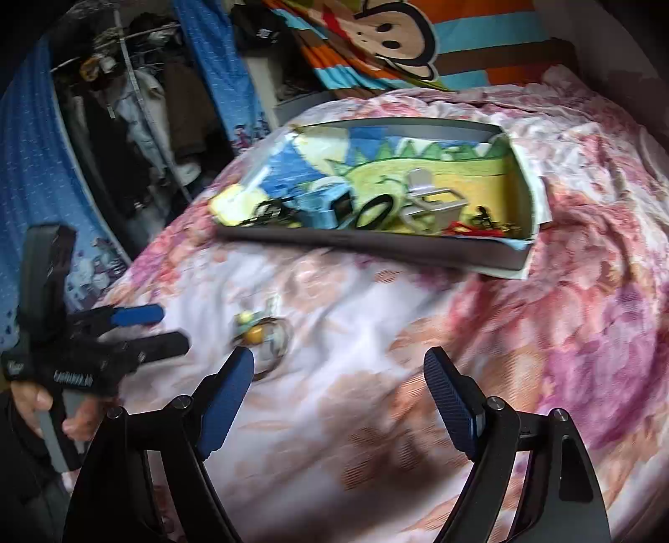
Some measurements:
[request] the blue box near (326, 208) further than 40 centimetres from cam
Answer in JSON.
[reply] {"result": false}
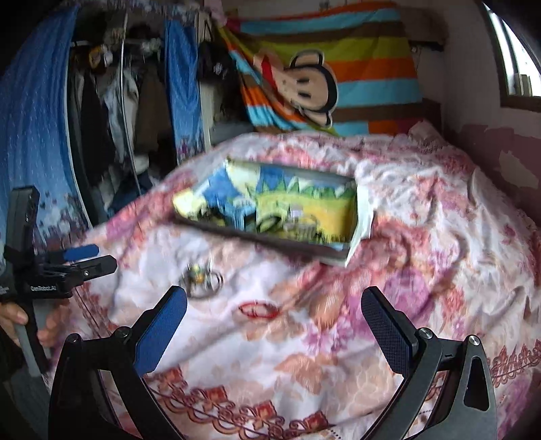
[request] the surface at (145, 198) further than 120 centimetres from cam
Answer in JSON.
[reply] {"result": false}
